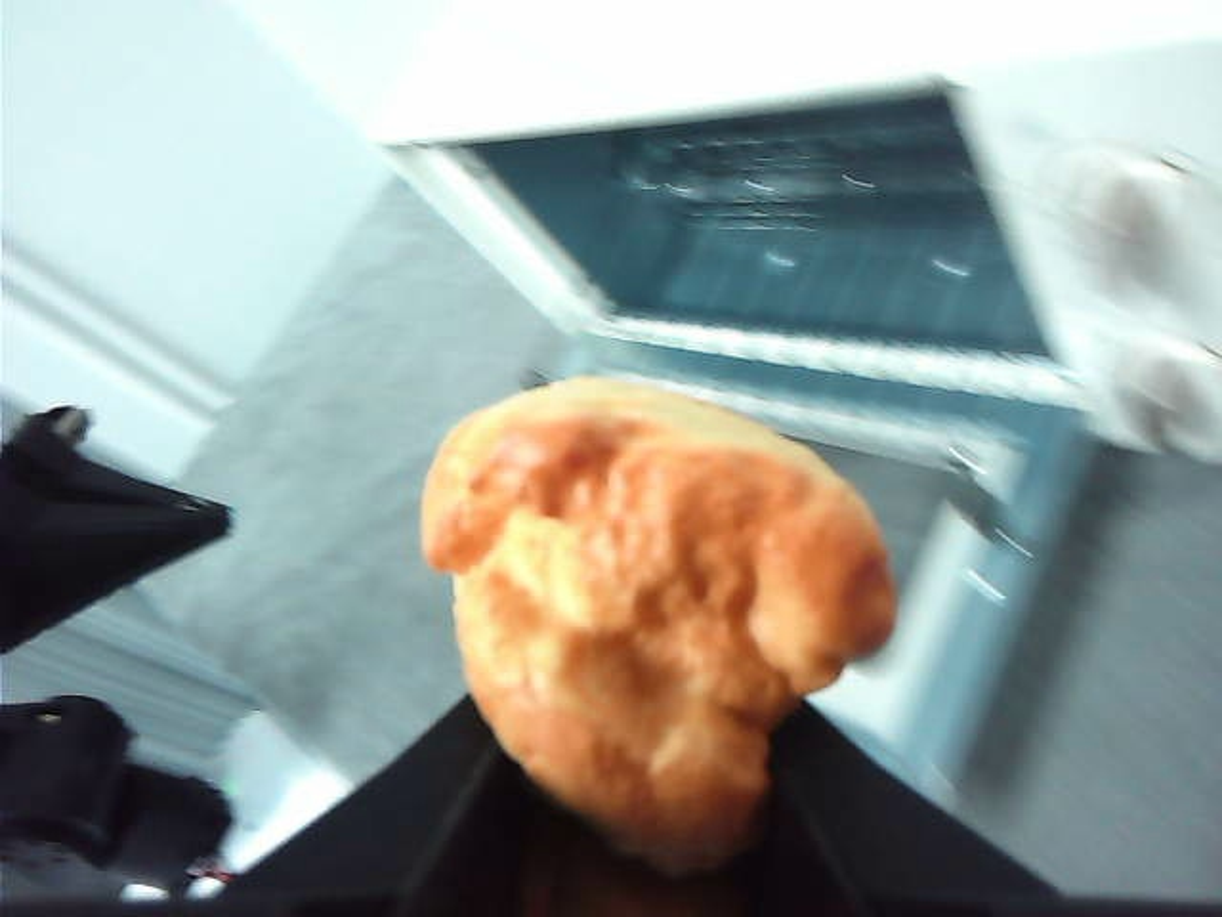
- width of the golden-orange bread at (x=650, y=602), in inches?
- 1.7 in
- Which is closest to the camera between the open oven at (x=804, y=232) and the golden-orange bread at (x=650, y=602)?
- the golden-orange bread
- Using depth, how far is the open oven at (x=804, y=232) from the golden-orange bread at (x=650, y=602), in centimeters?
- 43.4 cm
